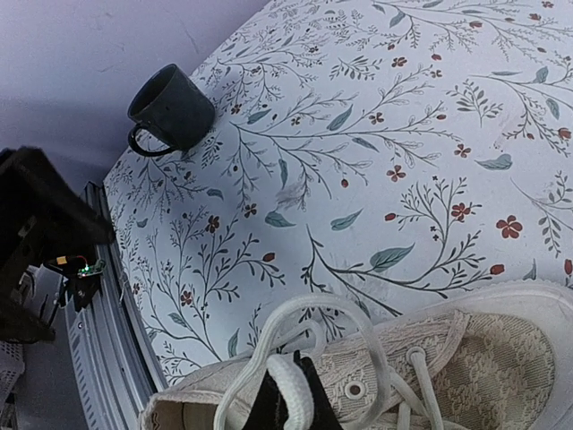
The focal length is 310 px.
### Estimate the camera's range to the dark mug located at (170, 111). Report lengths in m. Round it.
0.33 meters

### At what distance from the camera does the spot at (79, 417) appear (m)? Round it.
0.27 meters

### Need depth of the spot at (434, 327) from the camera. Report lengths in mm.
119 millimeters

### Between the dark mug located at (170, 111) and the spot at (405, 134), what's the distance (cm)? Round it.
26 centimeters

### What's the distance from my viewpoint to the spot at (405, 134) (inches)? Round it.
9 inches

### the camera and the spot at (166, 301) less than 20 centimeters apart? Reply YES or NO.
NO

